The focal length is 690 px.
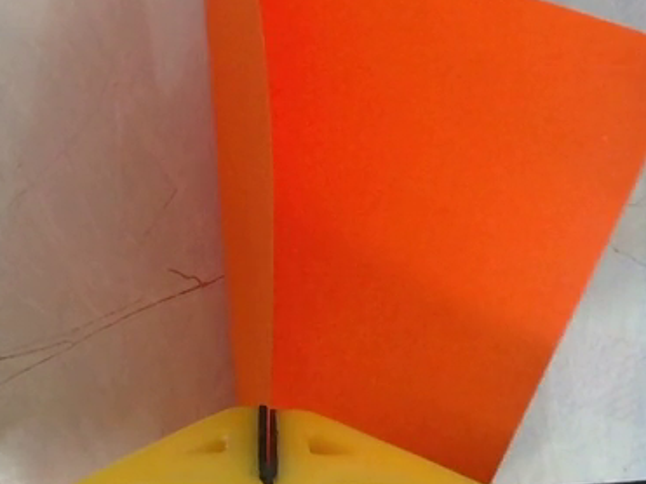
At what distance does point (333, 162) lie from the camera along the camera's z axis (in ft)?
0.409

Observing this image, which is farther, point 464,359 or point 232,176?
point 464,359

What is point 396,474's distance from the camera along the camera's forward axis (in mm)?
75

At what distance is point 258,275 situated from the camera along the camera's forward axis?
11.5 centimetres

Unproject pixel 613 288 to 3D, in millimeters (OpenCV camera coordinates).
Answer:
(101, 16, 250)

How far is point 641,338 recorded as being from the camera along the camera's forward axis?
0.273 metres

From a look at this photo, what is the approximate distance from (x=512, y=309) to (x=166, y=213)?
71 mm

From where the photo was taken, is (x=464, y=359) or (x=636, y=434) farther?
(x=636, y=434)

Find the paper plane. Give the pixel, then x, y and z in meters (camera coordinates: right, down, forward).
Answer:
(411, 173), at (0.016, -0.013, 0.129)

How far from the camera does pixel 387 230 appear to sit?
13.0 cm

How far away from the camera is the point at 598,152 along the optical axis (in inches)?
5.41

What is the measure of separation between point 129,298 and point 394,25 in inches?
2.65

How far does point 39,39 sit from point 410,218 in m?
0.072

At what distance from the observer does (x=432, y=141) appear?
129 millimetres

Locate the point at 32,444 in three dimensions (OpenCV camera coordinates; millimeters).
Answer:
(-44, 31, 102)

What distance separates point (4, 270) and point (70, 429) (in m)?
0.028

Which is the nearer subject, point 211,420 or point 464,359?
point 211,420

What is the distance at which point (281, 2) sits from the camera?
118mm
